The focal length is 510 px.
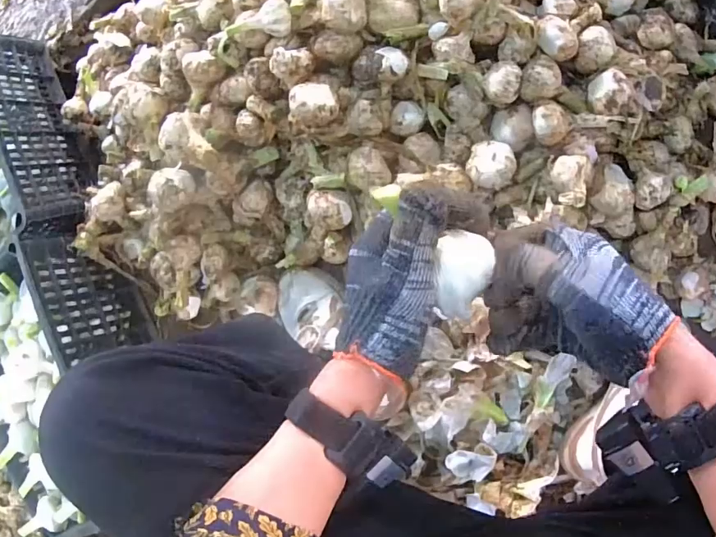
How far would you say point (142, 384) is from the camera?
31.2 centimetres

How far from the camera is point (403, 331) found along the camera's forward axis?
0.30 m

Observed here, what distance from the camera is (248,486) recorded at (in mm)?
281

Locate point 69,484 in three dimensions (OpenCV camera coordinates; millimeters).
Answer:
(-203, 141, 284)

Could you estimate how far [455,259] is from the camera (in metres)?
0.31

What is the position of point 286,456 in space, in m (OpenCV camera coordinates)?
(-0.044, 0.113, 0.288)

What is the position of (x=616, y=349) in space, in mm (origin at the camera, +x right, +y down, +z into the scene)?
(146, 43, 257)

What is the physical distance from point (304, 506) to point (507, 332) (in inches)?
6.72

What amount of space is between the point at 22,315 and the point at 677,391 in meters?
0.80

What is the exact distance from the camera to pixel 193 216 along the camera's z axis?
68.8cm

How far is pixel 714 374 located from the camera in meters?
0.23

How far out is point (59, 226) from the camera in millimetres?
716

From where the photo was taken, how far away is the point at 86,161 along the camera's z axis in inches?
33.08

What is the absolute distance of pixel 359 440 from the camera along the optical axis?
0.998 ft
